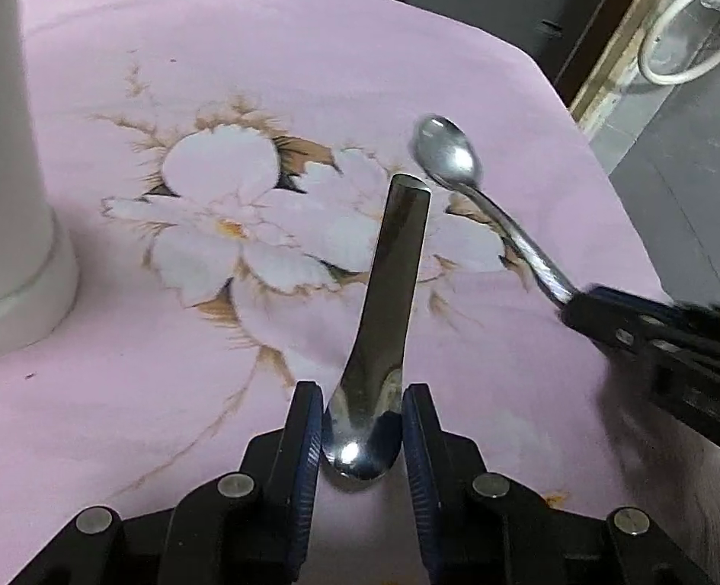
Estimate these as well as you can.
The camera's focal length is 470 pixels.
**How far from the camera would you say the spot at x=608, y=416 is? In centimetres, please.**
17.4

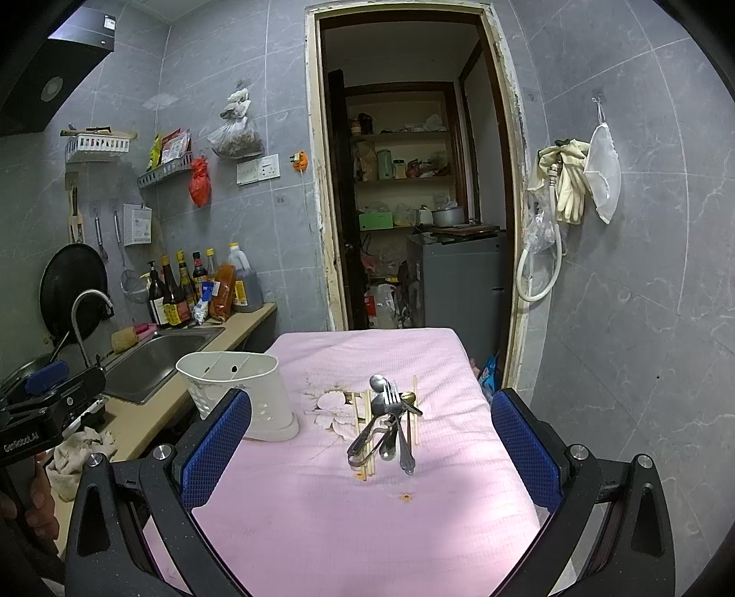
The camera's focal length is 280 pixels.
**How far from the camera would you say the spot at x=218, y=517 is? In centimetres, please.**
24.3

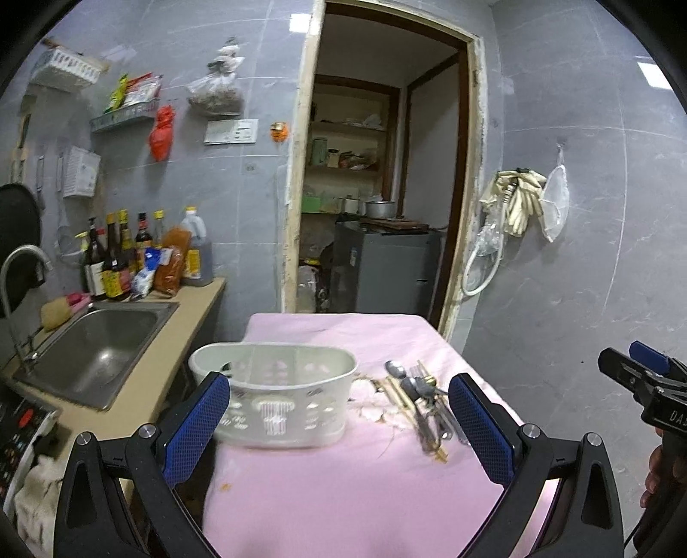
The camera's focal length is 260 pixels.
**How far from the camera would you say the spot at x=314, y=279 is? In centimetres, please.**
190.8

